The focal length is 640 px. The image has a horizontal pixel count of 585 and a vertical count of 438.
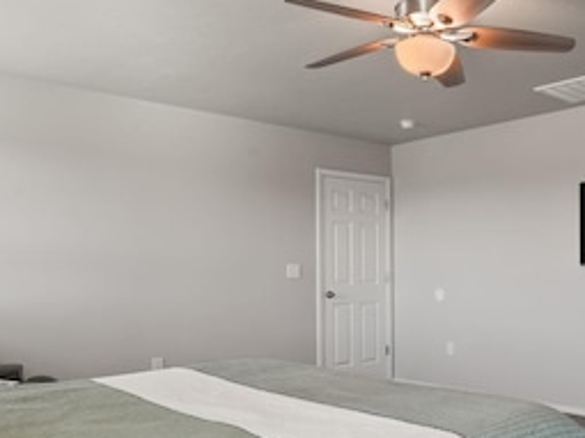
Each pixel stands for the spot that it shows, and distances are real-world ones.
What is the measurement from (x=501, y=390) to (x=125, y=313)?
3.06 metres

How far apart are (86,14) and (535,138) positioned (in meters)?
3.33

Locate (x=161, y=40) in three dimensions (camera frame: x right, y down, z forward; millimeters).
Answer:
(-650, -970, 3920)

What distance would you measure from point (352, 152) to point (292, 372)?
366cm

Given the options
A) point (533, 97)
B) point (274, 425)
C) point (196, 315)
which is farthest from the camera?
point (196, 315)

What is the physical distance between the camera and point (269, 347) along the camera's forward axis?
569cm

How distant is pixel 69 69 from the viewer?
4628 mm

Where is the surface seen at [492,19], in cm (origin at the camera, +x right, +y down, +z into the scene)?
(102, -102, 318)

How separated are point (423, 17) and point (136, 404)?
1.78 meters

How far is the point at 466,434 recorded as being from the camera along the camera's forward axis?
171cm

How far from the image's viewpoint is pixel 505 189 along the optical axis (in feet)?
17.5

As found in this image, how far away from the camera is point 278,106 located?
5.22 meters

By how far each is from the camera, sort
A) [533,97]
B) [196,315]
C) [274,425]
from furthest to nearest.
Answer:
[196,315]
[533,97]
[274,425]

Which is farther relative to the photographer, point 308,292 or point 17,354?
point 308,292

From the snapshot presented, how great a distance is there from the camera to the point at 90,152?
5072 millimetres

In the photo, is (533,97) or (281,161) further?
(281,161)

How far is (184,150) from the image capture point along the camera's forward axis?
17.8 feet

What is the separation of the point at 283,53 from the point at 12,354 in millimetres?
2625

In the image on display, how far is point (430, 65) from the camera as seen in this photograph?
8.45ft

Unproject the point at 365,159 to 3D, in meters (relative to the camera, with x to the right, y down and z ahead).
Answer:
(0.76, -0.58, 6.37)

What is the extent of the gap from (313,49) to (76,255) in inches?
90.1

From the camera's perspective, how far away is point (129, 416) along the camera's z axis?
7.43 feet
